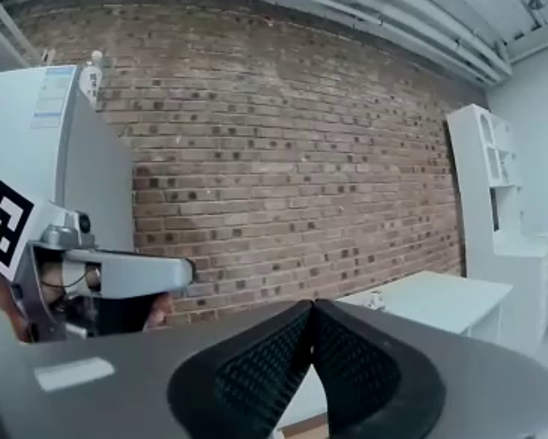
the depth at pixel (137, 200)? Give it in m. 0.908 meters from the camera.
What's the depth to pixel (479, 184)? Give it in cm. The depth is 119.7 centimeters.
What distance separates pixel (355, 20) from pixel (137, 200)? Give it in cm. Somewhere around 181.8 centimeters.
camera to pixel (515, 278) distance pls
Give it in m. Estimated at 0.993 meters.
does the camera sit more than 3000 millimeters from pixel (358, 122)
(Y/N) N.
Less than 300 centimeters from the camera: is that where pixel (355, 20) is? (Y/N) Y.
